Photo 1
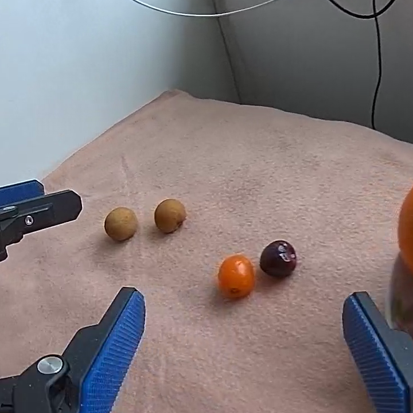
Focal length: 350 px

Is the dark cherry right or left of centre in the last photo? Right.
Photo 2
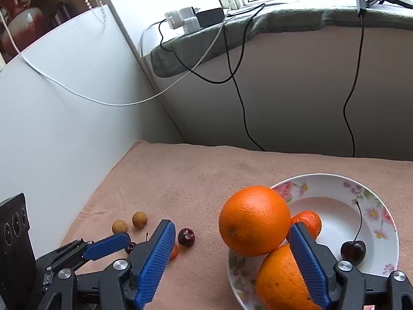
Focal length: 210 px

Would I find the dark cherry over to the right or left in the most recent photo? Right.
